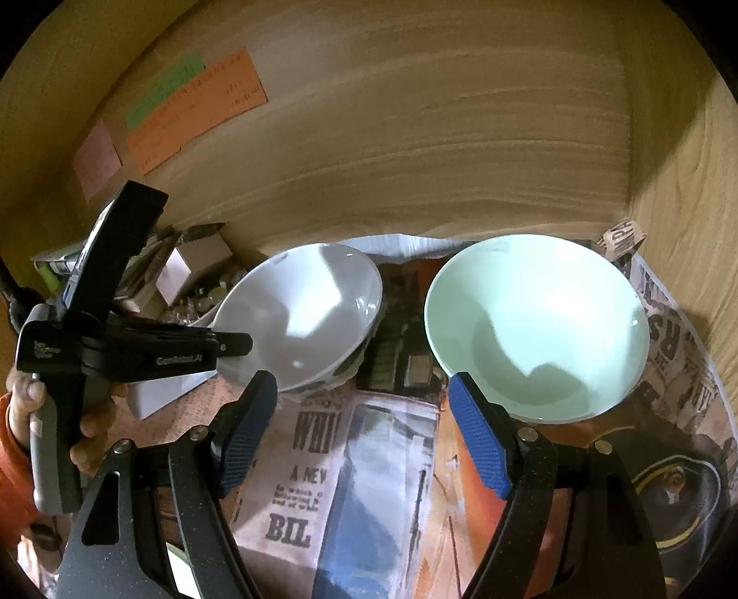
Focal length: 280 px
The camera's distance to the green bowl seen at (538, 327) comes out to one hundred seventy-nine millimetres.
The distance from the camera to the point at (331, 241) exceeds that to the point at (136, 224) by one hundred seventy-four millimetres.
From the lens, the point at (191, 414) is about two hundred fourteen millimetres away.
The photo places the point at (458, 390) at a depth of one hundred one millimetres.
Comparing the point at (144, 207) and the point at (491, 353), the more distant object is the point at (491, 353).
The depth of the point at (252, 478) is one hundred fifty-seven millimetres.
